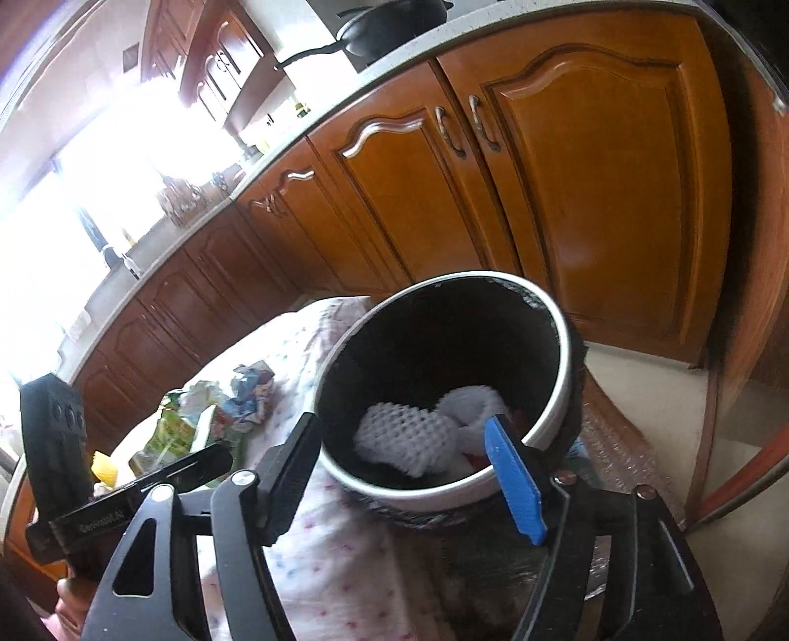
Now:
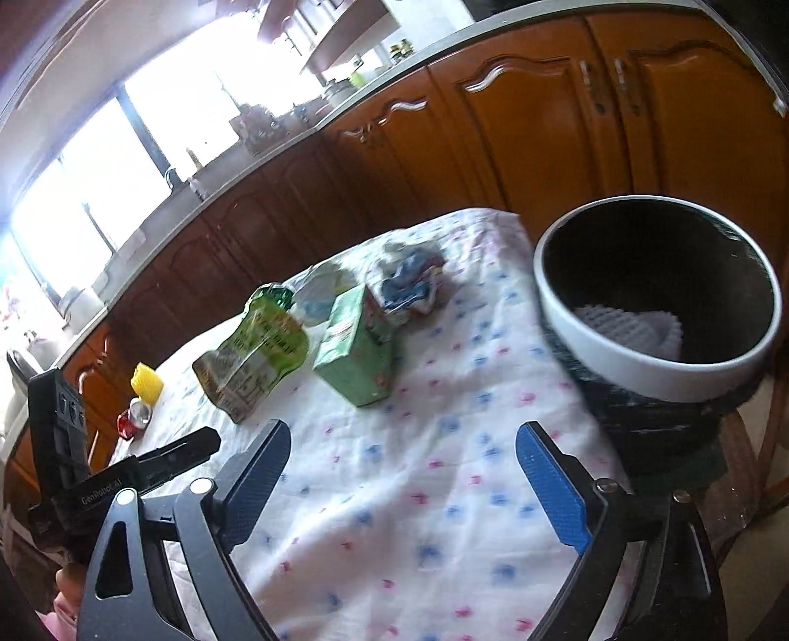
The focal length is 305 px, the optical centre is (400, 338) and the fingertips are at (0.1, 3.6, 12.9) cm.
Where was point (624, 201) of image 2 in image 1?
[434, 284]
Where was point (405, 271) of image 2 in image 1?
[242, 390]
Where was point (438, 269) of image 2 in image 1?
[264, 386]
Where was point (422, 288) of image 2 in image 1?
[251, 405]
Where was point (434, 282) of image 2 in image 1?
[261, 398]
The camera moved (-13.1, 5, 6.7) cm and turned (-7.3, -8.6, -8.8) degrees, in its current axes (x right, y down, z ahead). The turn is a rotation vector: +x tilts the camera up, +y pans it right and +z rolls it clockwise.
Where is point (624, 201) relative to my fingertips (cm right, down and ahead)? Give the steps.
Same point in image 1: (434, 284)
Lens distortion: too large to triangulate
Estimated depth ≈ 19.9 cm
Right of the camera ≈ 20.2 cm
Down from the camera ≈ -12.4 cm
Offset = (right, down, depth) - fingertips = (20.2, -12.4, 19.9) - (0.1, 3.6, 12.9) = (20.1, -16.0, 7.0) cm
Between the fingers? no
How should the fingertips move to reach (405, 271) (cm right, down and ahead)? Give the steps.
Same point in image 1: (242, 390)
Lens distortion: too large to triangulate
Estimated depth ≈ 24.4 cm
Right of the camera = (x - centre x) · depth / focal length = (405 - 400) · 24.4 / 305 = 0.4 cm
Down from the camera = (y - centre y) · depth / focal length = (271 - 338) · 24.4 / 305 = -5.4 cm
Offset = (right, down, depth) - fingertips = (0.4, -5.4, 24.4) - (0.1, 3.6, 12.9) = (0.3, -9.0, 11.5) cm
Between the fingers? no
